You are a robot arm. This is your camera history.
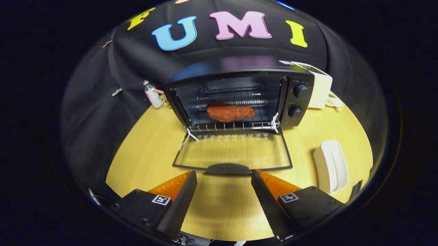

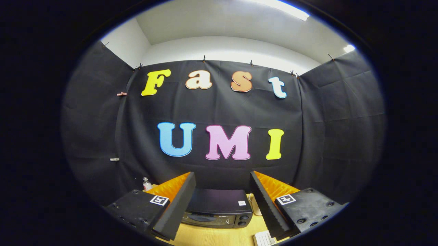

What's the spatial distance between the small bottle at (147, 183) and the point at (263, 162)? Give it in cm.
88.7 centimetres.
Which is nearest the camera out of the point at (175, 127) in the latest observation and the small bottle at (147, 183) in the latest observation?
The small bottle at (147, 183) in the latest observation.
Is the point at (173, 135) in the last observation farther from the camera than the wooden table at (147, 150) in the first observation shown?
Yes.
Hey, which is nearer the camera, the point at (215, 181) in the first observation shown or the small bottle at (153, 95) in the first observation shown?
The point at (215, 181) in the first observation shown.
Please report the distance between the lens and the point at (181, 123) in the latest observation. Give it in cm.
84.9 centimetres.
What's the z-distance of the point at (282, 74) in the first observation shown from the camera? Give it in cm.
16.2 centimetres.
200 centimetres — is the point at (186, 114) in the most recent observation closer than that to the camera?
Yes.
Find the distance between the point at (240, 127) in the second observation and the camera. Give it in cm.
87.7 centimetres.
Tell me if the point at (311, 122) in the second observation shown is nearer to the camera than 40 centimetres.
No.
